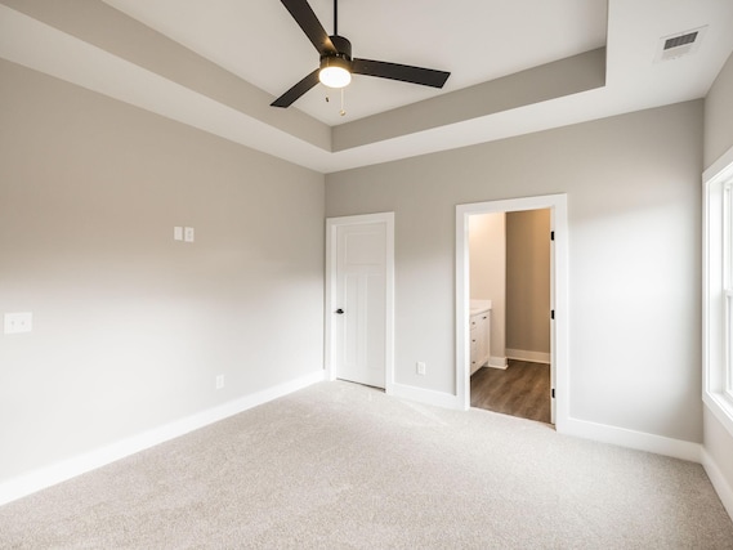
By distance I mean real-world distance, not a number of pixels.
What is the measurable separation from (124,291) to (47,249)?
0.54 metres

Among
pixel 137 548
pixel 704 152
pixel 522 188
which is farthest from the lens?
pixel 522 188

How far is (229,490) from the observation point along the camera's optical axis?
229 cm

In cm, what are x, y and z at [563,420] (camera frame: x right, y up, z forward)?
(167, -123, 310)

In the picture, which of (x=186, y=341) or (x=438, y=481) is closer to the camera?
(x=438, y=481)

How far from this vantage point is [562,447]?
9.40 feet

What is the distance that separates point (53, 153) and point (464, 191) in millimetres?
3277

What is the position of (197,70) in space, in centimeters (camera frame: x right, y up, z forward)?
(-119, 144, 253)

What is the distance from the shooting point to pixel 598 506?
2.15 meters

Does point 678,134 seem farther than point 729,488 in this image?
Yes

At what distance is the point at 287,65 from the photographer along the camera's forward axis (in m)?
2.70

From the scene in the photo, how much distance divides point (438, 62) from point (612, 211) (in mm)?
1794

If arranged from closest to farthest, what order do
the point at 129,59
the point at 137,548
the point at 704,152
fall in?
1. the point at 137,548
2. the point at 129,59
3. the point at 704,152

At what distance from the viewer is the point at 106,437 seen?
8.46 feet

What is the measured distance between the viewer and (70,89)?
7.81 feet

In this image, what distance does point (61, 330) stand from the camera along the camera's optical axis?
236 centimetres

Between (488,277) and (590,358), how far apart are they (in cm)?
256

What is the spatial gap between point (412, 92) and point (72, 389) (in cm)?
336

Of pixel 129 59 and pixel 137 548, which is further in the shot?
pixel 129 59

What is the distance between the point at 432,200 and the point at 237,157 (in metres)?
2.00

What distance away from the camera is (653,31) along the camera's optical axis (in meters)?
1.93

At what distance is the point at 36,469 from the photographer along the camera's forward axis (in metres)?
2.24

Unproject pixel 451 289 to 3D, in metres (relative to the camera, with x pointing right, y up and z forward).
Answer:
(0.86, -0.14, 3.69)
